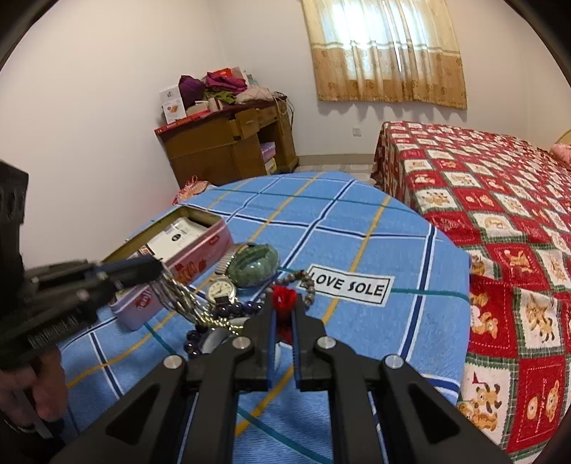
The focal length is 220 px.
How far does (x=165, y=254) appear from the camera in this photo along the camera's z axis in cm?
32.3

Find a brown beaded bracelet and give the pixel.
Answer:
(308, 282)

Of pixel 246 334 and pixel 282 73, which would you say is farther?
pixel 282 73

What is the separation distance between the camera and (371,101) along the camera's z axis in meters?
1.707

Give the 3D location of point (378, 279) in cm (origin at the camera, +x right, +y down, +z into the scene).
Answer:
(9.2, 4.6, 20.0)

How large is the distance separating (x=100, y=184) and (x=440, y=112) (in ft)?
8.940

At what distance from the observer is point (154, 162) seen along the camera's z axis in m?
1.244

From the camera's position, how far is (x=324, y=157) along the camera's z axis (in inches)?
87.36

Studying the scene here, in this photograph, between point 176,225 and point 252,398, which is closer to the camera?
point 252,398

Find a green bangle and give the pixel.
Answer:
(254, 265)

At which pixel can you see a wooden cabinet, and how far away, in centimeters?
[222, 145], 119.9 centimeters

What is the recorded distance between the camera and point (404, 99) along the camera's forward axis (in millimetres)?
1517

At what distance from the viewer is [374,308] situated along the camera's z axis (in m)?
0.175

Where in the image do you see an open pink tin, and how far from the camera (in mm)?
(207, 250), 277 mm

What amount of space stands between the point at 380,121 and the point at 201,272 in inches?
84.98

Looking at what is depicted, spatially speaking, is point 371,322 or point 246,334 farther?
point 371,322

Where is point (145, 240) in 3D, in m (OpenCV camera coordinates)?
(-0.247, 0.011, 0.334)

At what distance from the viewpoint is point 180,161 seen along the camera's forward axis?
134.3 centimetres

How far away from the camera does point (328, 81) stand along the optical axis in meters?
1.669

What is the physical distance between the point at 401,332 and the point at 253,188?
0.388m

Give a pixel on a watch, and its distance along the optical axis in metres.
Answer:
(220,289), 0.227 metres

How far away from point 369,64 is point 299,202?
1946 mm

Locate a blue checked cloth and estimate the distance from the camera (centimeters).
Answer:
(323, 221), 30.6 centimeters
